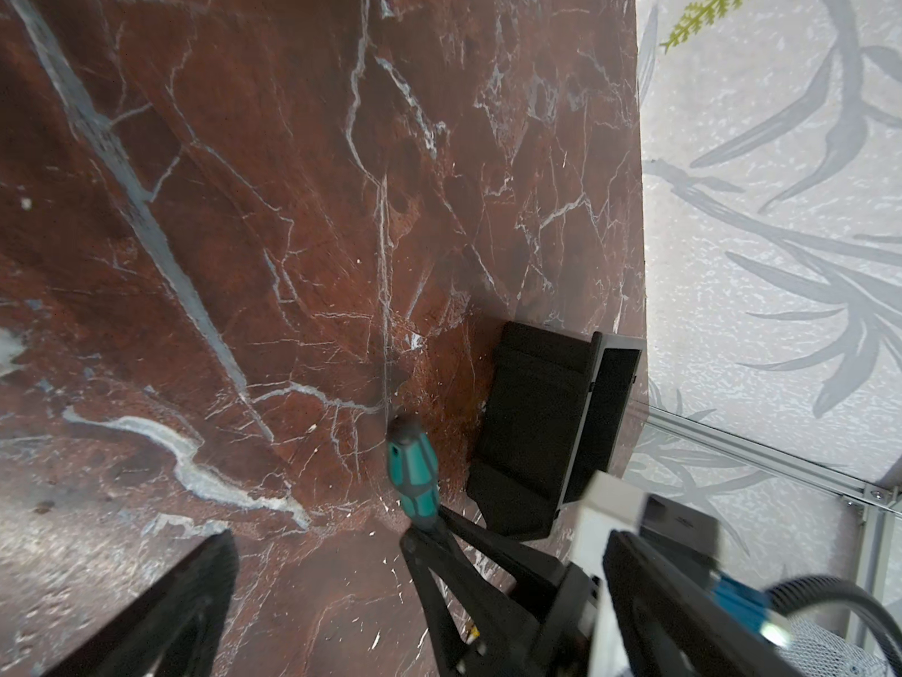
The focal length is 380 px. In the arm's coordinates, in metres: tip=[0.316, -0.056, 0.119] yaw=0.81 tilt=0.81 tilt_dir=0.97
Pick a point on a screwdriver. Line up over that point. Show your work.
Screwdriver: pixel (411, 457)
Going straight down, the gripper lands at: (233, 399)
Gap right in the picture ≈ 0.069 m
Gap up in the picture ≈ -0.043 m
Picture right, in the arm's axes = (cos(yaw), sin(yaw)) = (cos(0.81), sin(0.81)) = (0.689, 0.724)
Picture up, in the arm's axes = (-sin(yaw), cos(yaw)) = (-0.724, 0.689)
Move = gap right × picture right + gap up × picture up = 0.069 × (0.689, 0.724) + (-0.043) × (-0.724, 0.689) = (0.079, 0.020) m
New position = tip + move = (0.316, -0.056) + (0.079, 0.020) = (0.395, -0.036) m
Distance to move = √(0.079² + 0.020²) = 0.081 m
Lined up before moving (within 0.02 m)? 0.081 ≥ 0.02, so no
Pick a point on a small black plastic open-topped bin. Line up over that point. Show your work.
Small black plastic open-topped bin: pixel (562, 379)
Going straight down, the gripper lands at: (233, 399)
Gap right in the picture ≈ 0.199 m
Gap up in the picture ≈ -0.040 m, ignoring height (the point only appears above the landing spot because of the viewpoint)
Picture right, in the arm's axes = (cos(yaw), sin(yaw)) = (cos(0.81), sin(0.81)) = (0.689, 0.724)
Picture up, in the arm's axes = (-sin(yaw), cos(yaw)) = (-0.724, 0.689)
Move = gap right × picture right + gap up × picture up = 0.199 × (0.689, 0.724) + (-0.040) × (-0.724, 0.689) = (0.166, 0.117) m
New position = tip + move = (0.316, -0.056) + (0.166, 0.117) = (0.482, 0.061) m
Distance to move = √(0.166² + 0.117²) = 0.203 m
Lined up before moving (within 0.02 m)? 0.203 ≥ 0.02, so no
